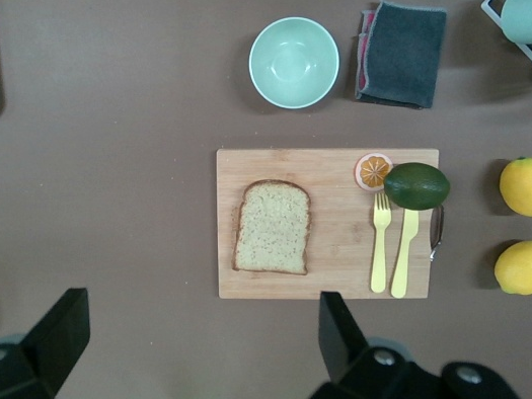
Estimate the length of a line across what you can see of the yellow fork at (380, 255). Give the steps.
Physical size ≈ 15.8 cm
Opposite edges: (379, 292), (382, 193)
Size in the image = √((382 − 379)² + (292 − 193)²) = 99 px
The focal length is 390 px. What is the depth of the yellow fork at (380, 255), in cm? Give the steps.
Distance = focal length × physical size ÷ size in the image = 390 × 15.8 ÷ 99 = 62.2 cm
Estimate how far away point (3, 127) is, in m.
0.604
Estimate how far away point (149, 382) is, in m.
0.664
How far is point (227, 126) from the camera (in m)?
0.593
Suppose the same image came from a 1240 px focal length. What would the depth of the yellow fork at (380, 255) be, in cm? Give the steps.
Distance = focal length × physical size ÷ size in the image = 1240 × 15.8 ÷ 99 = 197.9 cm
